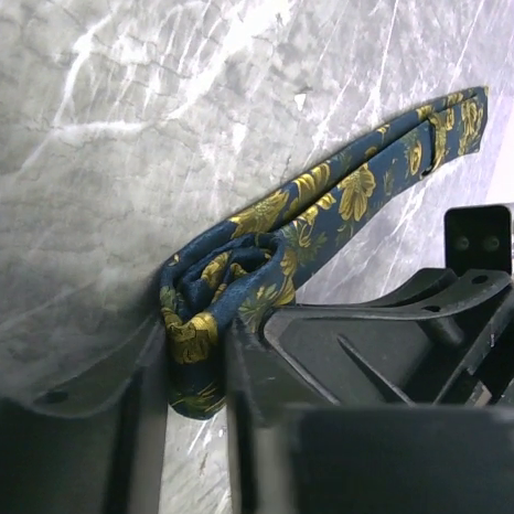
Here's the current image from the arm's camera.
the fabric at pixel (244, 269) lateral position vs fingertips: right 16 mm
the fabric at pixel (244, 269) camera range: 161 mm
